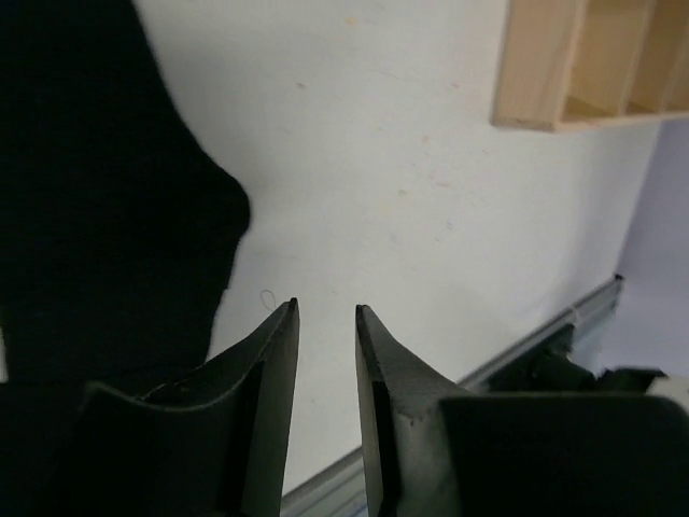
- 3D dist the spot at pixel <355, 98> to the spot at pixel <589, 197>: 39.2 centimetres
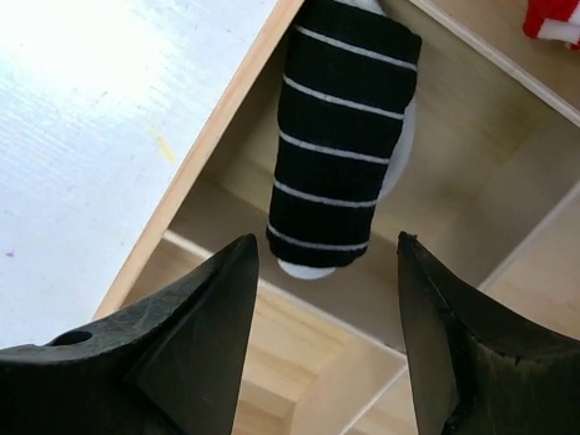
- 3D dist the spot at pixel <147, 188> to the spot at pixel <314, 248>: 9.3 centimetres
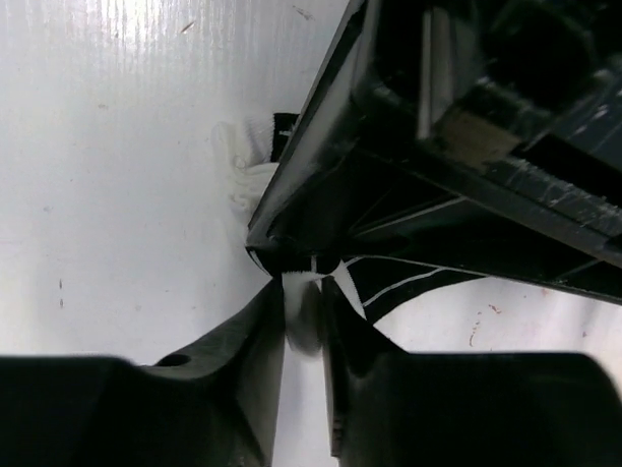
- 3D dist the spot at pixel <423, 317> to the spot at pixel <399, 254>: 8.7 centimetres
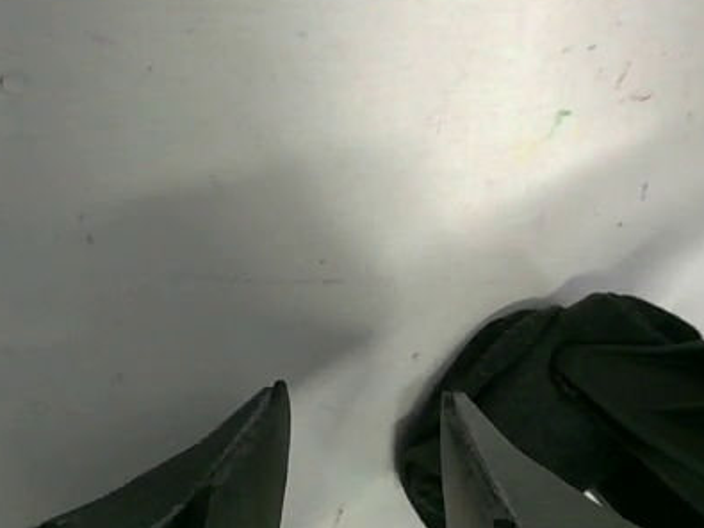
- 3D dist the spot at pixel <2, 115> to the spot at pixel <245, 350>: 6.6 centimetres
